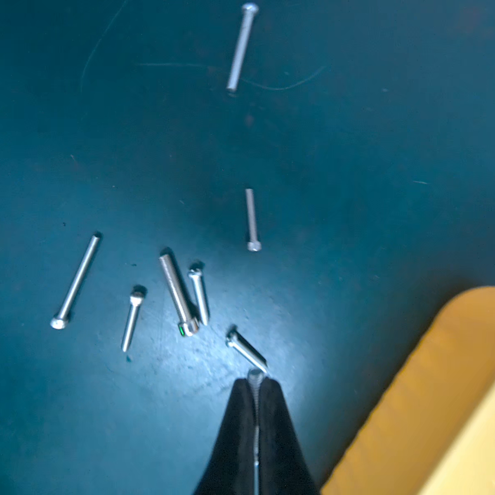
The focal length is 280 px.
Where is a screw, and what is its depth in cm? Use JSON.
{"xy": [60, 320], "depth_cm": 16.3}
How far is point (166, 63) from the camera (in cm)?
15.6
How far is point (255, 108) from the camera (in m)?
0.16
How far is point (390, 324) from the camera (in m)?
0.19
